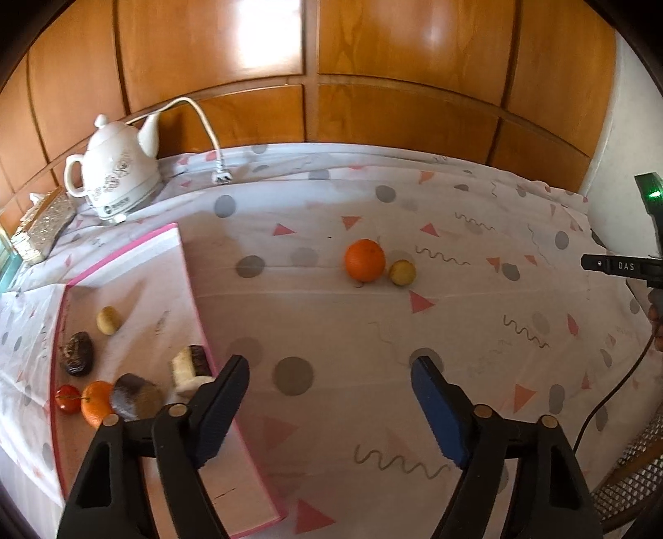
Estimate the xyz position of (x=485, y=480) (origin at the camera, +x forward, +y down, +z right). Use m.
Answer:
(0.041, 0.048, 0.039)

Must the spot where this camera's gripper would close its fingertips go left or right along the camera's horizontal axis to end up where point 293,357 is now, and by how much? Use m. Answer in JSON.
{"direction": "left", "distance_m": 0.027}

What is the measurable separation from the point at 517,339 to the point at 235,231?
0.33 metres

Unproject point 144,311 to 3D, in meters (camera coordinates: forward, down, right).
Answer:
(0.203, 0.022, -0.182)

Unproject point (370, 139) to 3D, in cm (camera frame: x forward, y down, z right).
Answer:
(41.2, -27.8, 7.6)

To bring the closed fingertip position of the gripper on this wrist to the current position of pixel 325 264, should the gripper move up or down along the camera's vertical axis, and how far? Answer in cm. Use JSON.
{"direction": "up", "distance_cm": 5.9}

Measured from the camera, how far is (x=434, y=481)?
12.3 cm

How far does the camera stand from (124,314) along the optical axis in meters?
0.20

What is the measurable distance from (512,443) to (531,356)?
7.52 inches

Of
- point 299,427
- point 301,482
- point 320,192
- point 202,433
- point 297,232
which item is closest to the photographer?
point 202,433

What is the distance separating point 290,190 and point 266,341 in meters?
0.21

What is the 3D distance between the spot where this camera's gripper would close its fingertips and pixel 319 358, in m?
0.06

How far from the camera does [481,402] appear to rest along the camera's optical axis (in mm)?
161

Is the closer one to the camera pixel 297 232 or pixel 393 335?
pixel 393 335

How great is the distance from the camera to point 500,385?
0.17 meters

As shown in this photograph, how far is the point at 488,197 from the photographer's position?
0.34 meters

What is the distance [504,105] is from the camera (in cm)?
32.0

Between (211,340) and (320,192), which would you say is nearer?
(211,340)

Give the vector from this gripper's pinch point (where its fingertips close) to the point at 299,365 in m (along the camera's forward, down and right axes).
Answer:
(0.051, 0.022, -0.022)

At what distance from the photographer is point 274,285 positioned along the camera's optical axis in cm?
22.9

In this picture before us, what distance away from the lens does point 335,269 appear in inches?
9.72

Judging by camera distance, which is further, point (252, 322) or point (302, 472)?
point (252, 322)

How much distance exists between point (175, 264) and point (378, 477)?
272 mm

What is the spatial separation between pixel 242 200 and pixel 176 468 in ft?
1.03

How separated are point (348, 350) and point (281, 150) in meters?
0.37

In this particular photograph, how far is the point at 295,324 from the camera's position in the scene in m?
0.20

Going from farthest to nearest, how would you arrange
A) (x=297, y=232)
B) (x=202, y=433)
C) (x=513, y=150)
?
(x=513, y=150) > (x=297, y=232) > (x=202, y=433)
